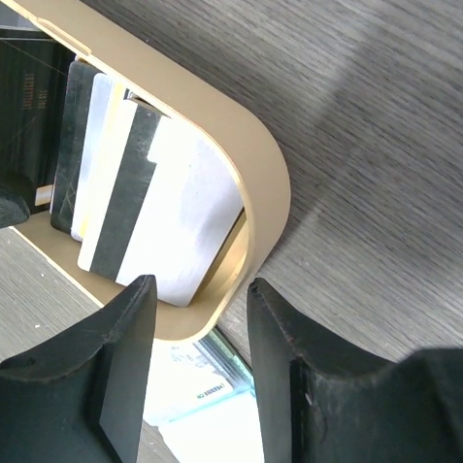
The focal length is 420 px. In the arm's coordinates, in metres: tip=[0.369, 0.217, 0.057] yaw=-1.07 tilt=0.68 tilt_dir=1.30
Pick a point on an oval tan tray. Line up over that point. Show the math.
Oval tan tray: pixel (162, 83)
Spot straight below the gripper: (235, 255)
Error right in the picture ≈ -0.019 m
Error up in the picture ≈ 0.067 m
Picture right, in the arm's axes = (cos(yaw), sin(yaw)) = (cos(-1.07), sin(-1.07)) = (0.480, -0.877)
Picture up, in the arm's axes = (-sin(yaw), cos(yaw)) = (0.877, 0.480)
Move = error right · picture right + error up · picture up = -0.019 · (0.480, -0.877) + 0.067 · (0.877, 0.480) = (0.050, 0.049) m
Target = tip + move = (0.369, 0.217) + (0.050, 0.049) = (0.419, 0.266) m
Length of the move = √(0.050² + 0.049²) = 0.070 m
Already lined up (within 0.02 m)? 0.070 ≥ 0.02, so no
